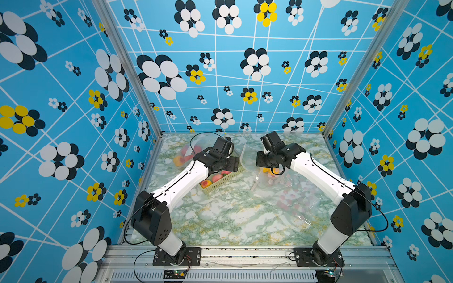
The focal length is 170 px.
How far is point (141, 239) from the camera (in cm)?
80.1
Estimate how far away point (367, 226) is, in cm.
87.9
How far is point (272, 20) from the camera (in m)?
0.767
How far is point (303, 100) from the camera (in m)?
1.070
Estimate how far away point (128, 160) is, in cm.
92.6
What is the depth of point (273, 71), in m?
0.940
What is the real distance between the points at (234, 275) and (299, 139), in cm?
87.5
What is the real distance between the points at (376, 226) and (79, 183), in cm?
131.2
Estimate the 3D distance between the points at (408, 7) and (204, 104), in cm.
99.8
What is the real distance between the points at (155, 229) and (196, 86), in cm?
78.4
